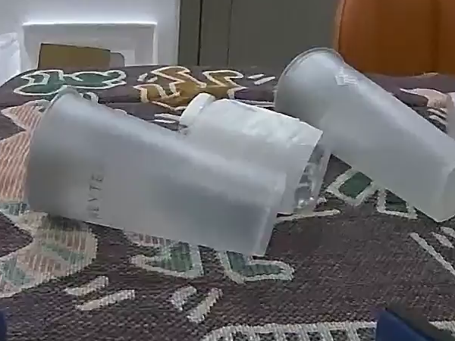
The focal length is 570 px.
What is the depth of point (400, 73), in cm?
93.4
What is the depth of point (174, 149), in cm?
32.8
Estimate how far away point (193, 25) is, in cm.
182.5
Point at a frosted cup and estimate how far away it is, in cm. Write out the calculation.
Pixel: (105, 167)
Edges: (30, 143), (275, 216)
Size in the image = √((275 − 30)² + (216 − 143)²) = 256 px
Physical size ≈ 14.5 cm
Depth = focal length × physical size / size in the image = 570 × 14.5 / 256 = 32.3 cm
